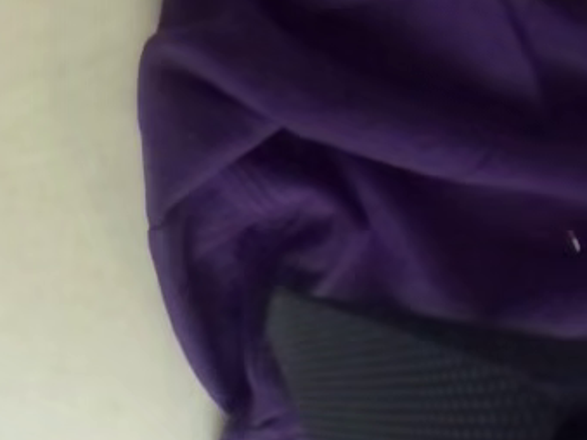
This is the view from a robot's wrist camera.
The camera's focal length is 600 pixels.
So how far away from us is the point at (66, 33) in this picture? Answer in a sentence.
The range from the camera to the point at (66, 33) is 20.3 cm.
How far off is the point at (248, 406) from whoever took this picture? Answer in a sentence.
The point at (248, 406) has a depth from the camera of 21.0 cm.
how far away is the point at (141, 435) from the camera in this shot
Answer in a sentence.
The estimated depth of the point at (141, 435) from the camera is 21.1 cm.
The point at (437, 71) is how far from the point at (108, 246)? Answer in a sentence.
The segment joining the point at (108, 246) and the point at (437, 71) has a length of 14.3 cm.
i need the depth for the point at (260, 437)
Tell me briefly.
The point at (260, 437) sits 21.0 cm from the camera.
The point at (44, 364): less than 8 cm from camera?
No.
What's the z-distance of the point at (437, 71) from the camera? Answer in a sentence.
In this image, the depth of the point at (437, 71) is roughly 22.8 cm.
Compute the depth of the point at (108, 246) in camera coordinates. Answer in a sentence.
The distance between the lens and the point at (108, 246) is 20.7 cm.
